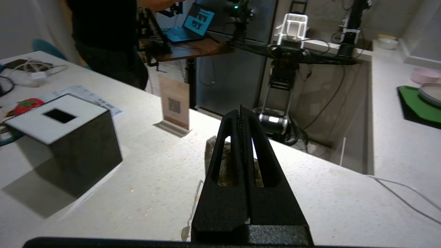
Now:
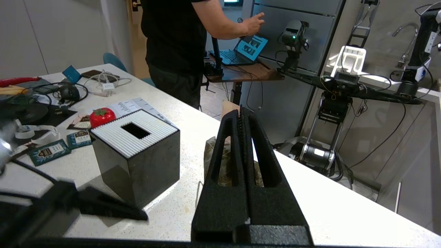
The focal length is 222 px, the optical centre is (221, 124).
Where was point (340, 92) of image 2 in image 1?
[287, 59]
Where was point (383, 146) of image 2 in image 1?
[331, 106]
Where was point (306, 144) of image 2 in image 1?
[261, 113]
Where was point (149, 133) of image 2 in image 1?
[74, 117]
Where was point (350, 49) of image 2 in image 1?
[293, 16]
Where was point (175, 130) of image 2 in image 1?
[104, 111]
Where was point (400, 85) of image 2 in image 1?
[340, 48]
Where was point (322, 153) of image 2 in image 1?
[277, 120]
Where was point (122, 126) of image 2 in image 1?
[43, 114]
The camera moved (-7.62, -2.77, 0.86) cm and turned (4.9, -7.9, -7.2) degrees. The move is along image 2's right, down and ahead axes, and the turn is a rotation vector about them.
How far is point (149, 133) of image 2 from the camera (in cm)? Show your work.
Match in image 1: (74, 117)
Lens distortion: small
Without the rotation = (74, 117) rotated by (-4.9, 7.9, 7.2) degrees = (115, 121)
Disparity in x = 115 - 149 = -34 px
Pixels from centre = 115 - 221 = -106 px
Depth = (focal length * move right - pixels from centre * move ahead) / disparity = (222 * (-7.62) - (-106) * 0.86) / (-34) = (-1691.64 - (-91.16)) / (-34) = -1600.48 / (-34) = 47.1 cm
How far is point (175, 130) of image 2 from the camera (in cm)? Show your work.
Match in image 1: (104, 111)
Lens distortion: small
Without the rotation = (104, 111) rotated by (-4.9, 7.9, 7.2) degrees = (142, 118)
Disparity in x = 142 - 175 = -33 px
Pixels from centre = 142 - 221 = -79 px
Depth = (focal length * move right - pixels from centre * move ahead) / disparity = (222 * (-7.62) - (-79) * 0.86) / (-33) = (-1691.64 - (-67.94)) / (-33) = -1623.7 / (-33) = 49.2 cm
